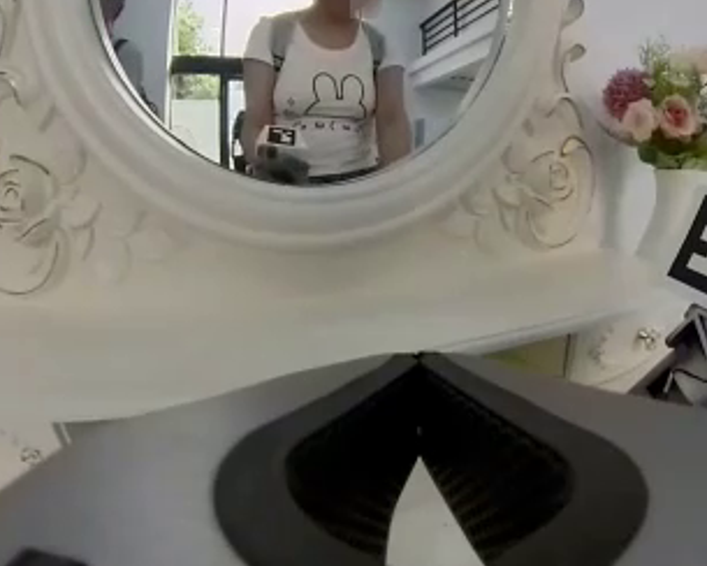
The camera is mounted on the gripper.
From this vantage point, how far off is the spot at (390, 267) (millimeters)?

That's 335 millimeters.

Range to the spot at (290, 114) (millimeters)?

The spot at (290, 114) sits about 293 millimeters away.

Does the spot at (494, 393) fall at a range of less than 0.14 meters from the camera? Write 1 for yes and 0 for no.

1

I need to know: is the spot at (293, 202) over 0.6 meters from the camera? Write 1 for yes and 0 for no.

0

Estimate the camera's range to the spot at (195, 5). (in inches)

Its depth is about 10 inches.

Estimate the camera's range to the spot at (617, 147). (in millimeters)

Roughly 348 millimeters.

